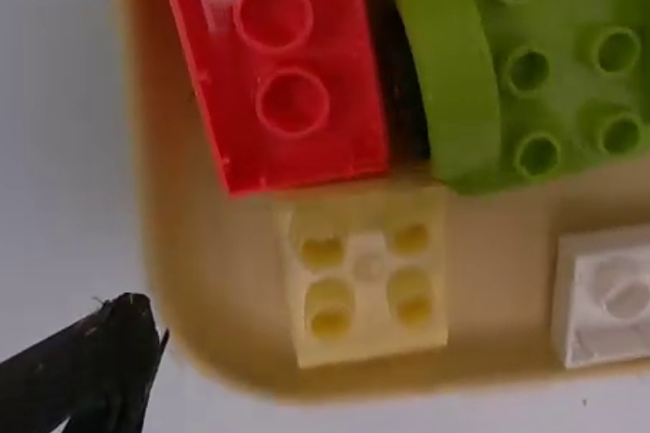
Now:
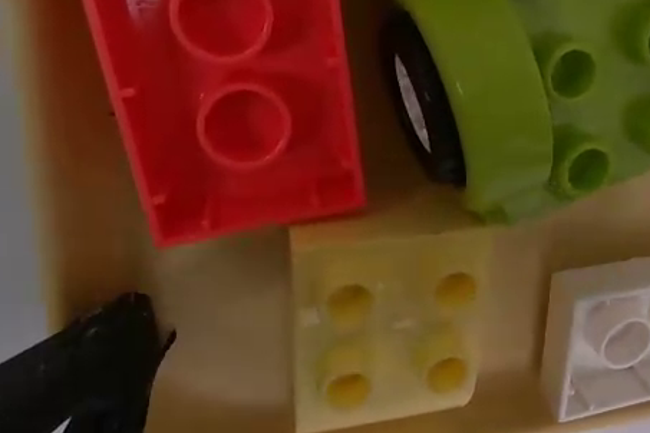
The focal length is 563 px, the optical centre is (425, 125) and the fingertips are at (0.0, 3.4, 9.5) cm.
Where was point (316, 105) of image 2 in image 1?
[349, 85]
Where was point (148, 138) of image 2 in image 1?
[220, 112]
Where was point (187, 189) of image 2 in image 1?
[248, 153]
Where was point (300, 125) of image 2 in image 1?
[336, 102]
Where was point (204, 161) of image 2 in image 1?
[262, 131]
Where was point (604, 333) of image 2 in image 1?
[606, 290]
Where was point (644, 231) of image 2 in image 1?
[647, 202]
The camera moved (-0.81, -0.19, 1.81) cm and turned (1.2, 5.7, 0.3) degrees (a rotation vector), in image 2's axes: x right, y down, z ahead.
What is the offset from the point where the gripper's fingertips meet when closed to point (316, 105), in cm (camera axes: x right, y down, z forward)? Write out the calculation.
Match in image 1: (349, 85)
Lens distortion: small
Without the rotation = (349, 85) rotated by (-1.2, -5.7, -0.3) degrees = (291, 97)
Parallax in x = 291 - 316 = -25 px
Pixels from centre = 291 - 425 = -134 px
Depth = (focal length * move right - pixels from centre * move ahead) / parallax = (563 * (-0.81) - (-134) * 1.81) / (-25) = (-456.03 - (-242.54)) / (-25) = -213.49 / (-25) = 8.5 cm
Right of the camera = (x - centre x) * depth / focal length = (316 - 425) * 8.5 / 563 = -1.6 cm
Down from the camera = (y - centre y) * depth / focal length = (105 - 125) * 8.5 / 563 = -0.3 cm
Offset = (right, down, depth) - fingertips = (-1.6, -0.3, 8.5) - (0.0, 3.4, 9.5) = (-1.6, -3.7, -1.0) cm
Between the fingers? no
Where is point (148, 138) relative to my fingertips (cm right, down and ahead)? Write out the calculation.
Match in image 1: (220, 112)
Lens distortion: small
Without the rotation = (220, 112) rotated by (-1.2, -5.7, -0.3) degrees = (154, 125)
Parallax in y = 125 - 138 = -13 px
Pixels from centre = 125 - 125 = 0 px
Depth = (focal length * move down - pixels from centre * move ahead) / parallax = (563 * (-0.19) - 0 * 1.81) / (-13) = (-106.97 - 0) / (-13) = -106.97 / (-13) = 8.2 cm
Right of the camera = (x - centre x) * depth / focal length = (148 - 425) * 8.2 / 563 = -4.0 cm
Down from the camera = (y - centre y) * depth / focal length = (138 - 125) * 8.2 / 563 = 0.2 cm
Offset = (right, down, depth) - fingertips = (-4.0, 0.2, 8.2) - (0.0, 3.4, 9.5) = (-4.0, -3.2, -1.3) cm
Between the fingers? no
